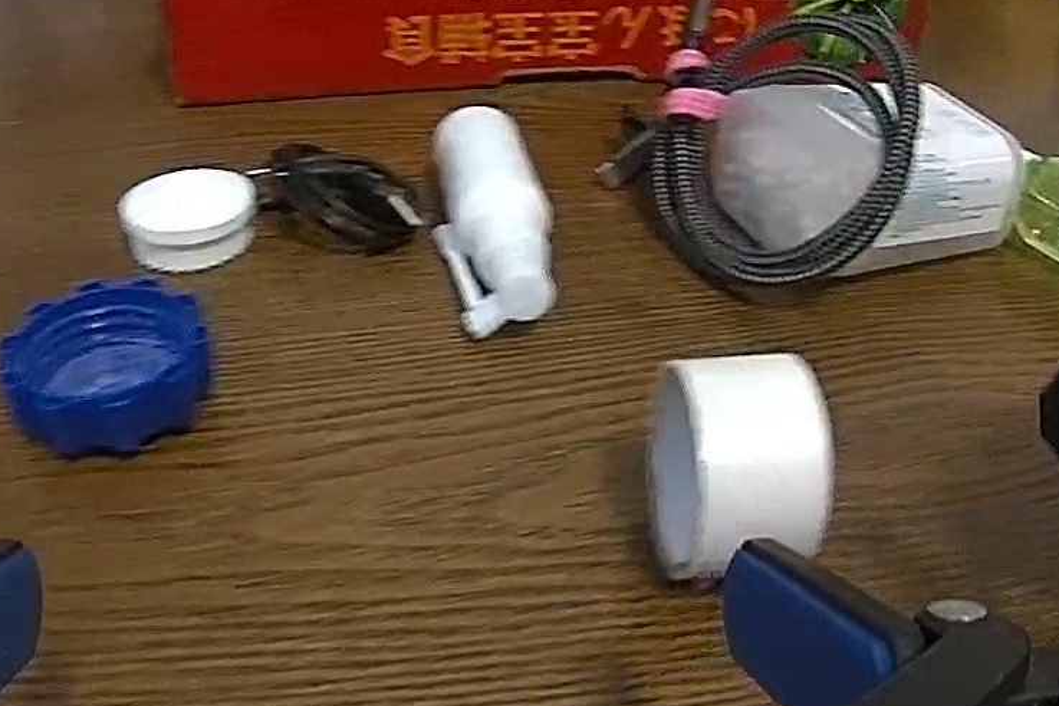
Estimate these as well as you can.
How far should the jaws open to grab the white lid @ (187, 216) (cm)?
Roughly 4.1 centimeters.
